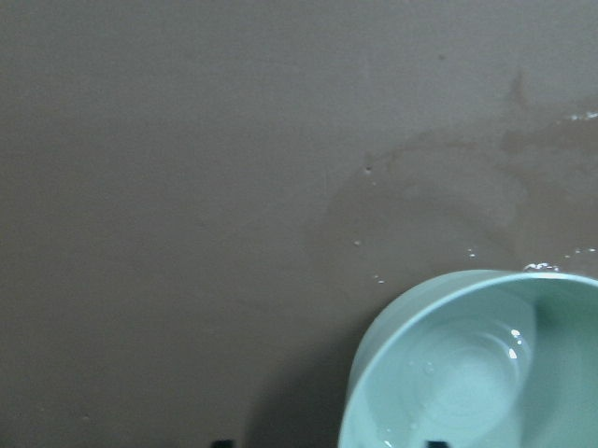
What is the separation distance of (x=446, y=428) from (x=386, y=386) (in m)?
0.032

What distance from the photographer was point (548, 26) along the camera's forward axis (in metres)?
0.162

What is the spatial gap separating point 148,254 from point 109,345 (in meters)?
0.041

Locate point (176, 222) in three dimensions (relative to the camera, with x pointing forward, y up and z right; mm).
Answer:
(168, 2, -48)

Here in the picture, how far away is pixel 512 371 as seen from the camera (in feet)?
0.572

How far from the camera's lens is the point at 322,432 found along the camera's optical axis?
184 millimetres

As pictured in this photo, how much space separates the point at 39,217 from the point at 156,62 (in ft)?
0.241

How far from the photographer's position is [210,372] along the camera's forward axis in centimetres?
17.8

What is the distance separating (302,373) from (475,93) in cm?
13.0

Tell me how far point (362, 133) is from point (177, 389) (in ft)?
0.416

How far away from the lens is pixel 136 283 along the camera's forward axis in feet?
0.559

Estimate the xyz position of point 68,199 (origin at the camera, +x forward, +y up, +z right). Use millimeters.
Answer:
(164, 10, -87)

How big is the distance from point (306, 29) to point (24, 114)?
108 mm

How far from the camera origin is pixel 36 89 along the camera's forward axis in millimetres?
158

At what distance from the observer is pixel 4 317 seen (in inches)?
6.70

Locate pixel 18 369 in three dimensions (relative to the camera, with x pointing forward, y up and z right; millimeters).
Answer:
(174, -57, -113)

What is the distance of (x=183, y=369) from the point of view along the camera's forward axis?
177mm

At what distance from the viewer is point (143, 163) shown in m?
0.164
